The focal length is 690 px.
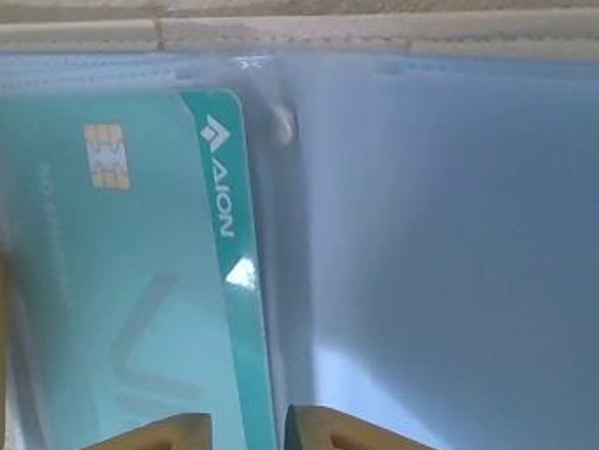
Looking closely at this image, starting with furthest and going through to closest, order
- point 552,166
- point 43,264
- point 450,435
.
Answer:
point 43,264, point 450,435, point 552,166

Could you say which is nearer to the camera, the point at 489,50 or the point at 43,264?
the point at 489,50

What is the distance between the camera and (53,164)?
12.2 cm

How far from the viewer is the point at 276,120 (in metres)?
0.103

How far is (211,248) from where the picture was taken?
0.112 m

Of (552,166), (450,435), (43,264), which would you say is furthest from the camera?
(43,264)

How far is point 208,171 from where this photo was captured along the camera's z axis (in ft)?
0.352

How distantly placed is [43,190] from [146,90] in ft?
0.107

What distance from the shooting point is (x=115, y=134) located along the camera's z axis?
11.4 cm

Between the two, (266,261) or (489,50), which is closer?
(489,50)

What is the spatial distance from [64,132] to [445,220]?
0.221 ft

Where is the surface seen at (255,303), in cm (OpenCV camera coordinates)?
(-0.7, 1.3, 11.3)

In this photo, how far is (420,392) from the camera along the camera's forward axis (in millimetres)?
109

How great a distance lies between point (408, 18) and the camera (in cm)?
9.2

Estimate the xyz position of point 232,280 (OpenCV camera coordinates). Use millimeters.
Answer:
(-11, 9, 113)

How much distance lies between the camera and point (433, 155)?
95 mm

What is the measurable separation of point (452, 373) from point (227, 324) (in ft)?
0.121

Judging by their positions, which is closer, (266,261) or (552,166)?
(552,166)

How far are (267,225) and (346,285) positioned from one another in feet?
0.050

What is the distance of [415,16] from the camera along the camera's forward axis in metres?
0.091

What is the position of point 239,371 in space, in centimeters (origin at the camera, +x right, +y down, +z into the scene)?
(-1.0, 2.5, 12.0)

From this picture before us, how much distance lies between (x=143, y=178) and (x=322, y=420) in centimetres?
5.0
